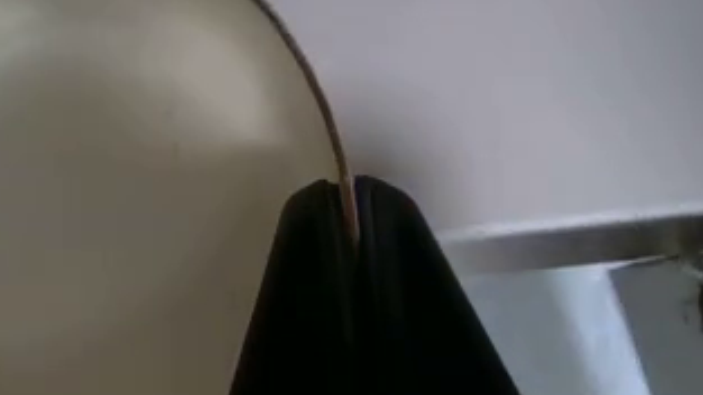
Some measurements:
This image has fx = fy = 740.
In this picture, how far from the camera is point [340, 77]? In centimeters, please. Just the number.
19.2
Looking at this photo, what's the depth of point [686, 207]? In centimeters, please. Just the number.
18.5
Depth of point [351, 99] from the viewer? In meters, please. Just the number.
0.192
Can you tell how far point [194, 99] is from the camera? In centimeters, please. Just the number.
15.7
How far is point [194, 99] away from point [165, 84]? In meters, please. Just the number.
0.008
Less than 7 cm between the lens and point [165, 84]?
no
